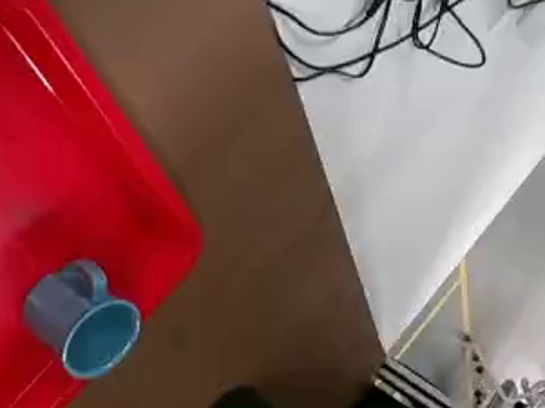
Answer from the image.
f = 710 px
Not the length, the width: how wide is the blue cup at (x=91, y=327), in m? 0.062 m
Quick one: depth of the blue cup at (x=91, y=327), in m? 0.580 m
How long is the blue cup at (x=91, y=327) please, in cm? 9.4 cm
